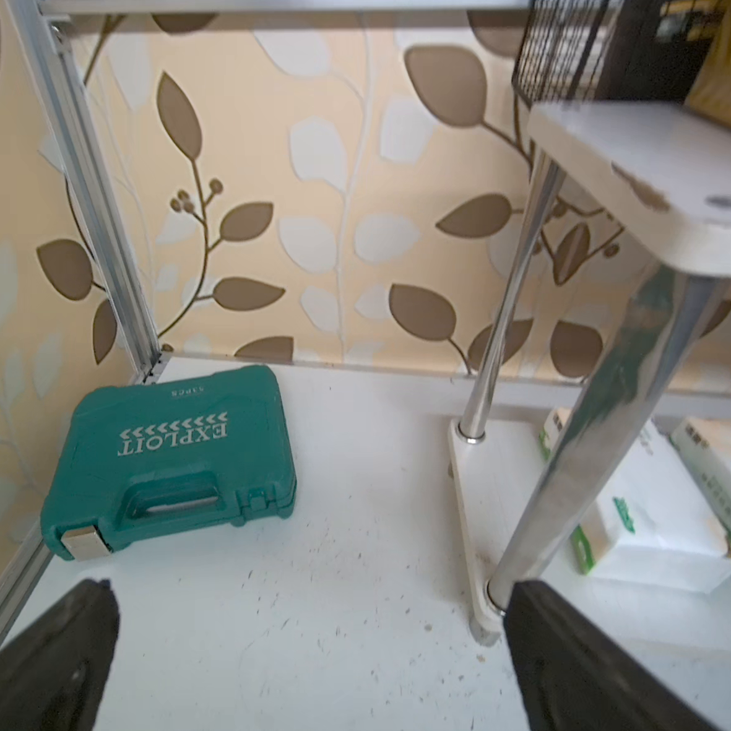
> Not the length, the width: how wide is the teal tool case at <169, 458>?
Options: 64.6 centimetres | 39.3 centimetres | 14.6 centimetres | 23.9 centimetres
23.9 centimetres
> Looking at this photo, what's the depth of the teal tool case at <169, 458>?
Options: 11.9 centimetres | 22.8 centimetres | 43.4 centimetres
43.4 centimetres
